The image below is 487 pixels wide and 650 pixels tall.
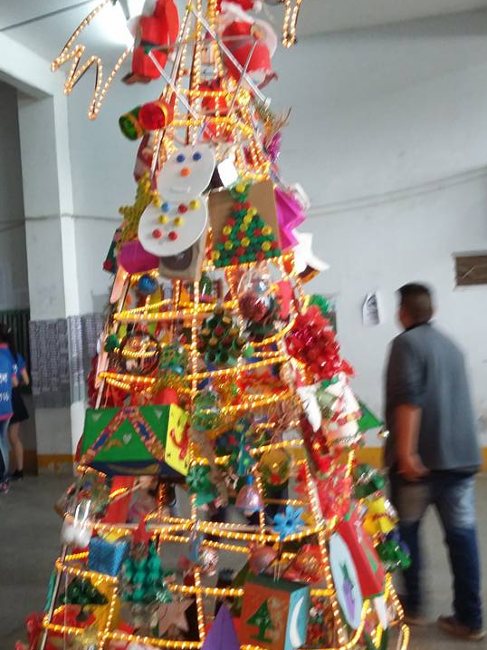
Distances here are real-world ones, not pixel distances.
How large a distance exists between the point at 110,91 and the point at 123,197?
3.07ft

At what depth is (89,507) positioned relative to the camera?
97.3 inches

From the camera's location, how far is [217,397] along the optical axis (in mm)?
2467

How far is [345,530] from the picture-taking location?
2.44 metres

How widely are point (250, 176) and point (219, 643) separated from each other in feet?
5.06

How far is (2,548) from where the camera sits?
15.7ft

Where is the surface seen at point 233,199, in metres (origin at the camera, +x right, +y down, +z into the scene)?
(-0.03, -0.39, 2.39)

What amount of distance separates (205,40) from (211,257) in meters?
0.84

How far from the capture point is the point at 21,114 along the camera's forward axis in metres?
6.94

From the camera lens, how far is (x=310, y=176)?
6.54 meters

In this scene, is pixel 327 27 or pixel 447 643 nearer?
pixel 447 643

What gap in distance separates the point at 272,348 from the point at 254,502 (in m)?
0.50

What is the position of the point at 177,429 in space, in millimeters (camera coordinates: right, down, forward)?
(-201, 319, 2314)

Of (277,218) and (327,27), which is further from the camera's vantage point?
(327,27)

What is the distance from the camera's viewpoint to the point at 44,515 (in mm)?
5561

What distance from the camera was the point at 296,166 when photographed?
6579 mm

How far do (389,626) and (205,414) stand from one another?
4.62 ft

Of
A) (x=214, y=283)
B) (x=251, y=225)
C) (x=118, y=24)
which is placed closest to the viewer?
(x=251, y=225)

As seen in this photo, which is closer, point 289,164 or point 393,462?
point 393,462

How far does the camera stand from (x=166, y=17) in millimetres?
2646

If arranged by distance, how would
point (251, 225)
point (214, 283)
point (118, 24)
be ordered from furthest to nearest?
point (118, 24)
point (214, 283)
point (251, 225)

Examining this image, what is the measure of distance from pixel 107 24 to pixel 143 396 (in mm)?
4256

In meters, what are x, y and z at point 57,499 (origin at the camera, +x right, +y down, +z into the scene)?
(-1.49, 1.40, 6.02)
